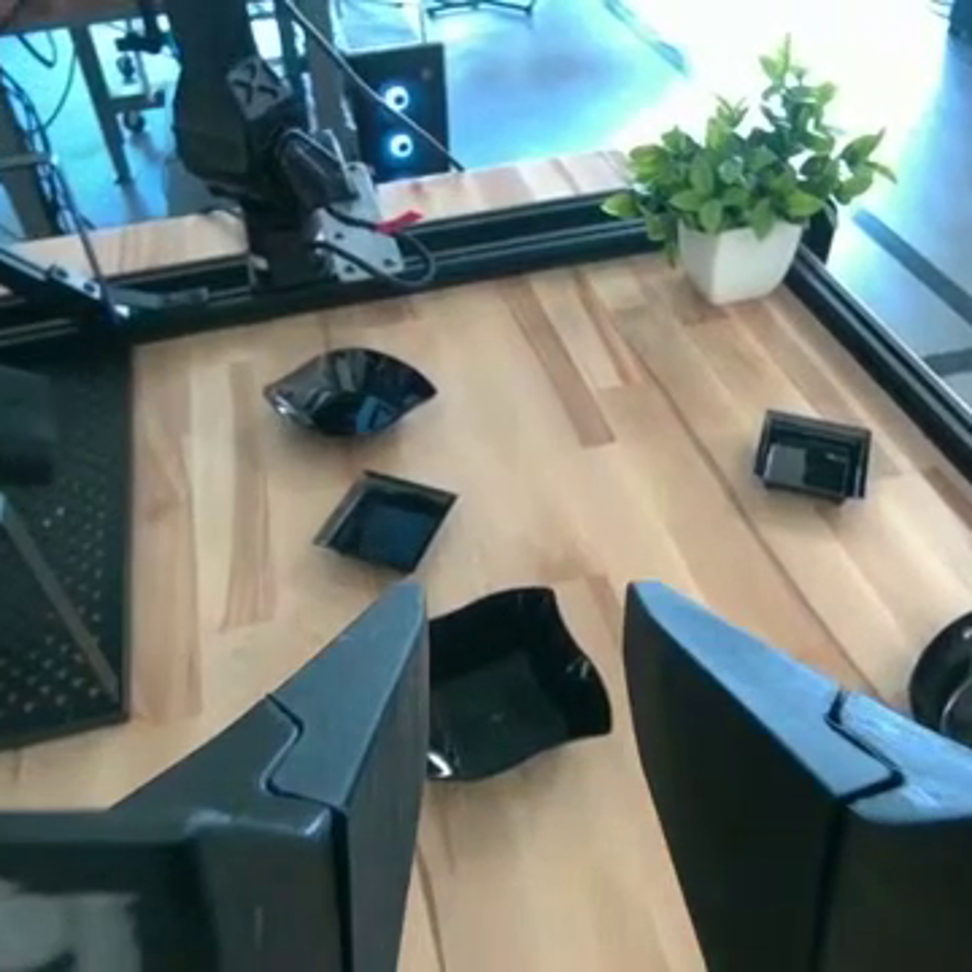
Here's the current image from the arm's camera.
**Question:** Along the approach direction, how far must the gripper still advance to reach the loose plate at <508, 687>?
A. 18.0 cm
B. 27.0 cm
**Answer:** B

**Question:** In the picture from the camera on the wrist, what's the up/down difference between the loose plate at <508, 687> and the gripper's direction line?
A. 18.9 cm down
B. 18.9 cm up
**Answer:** A

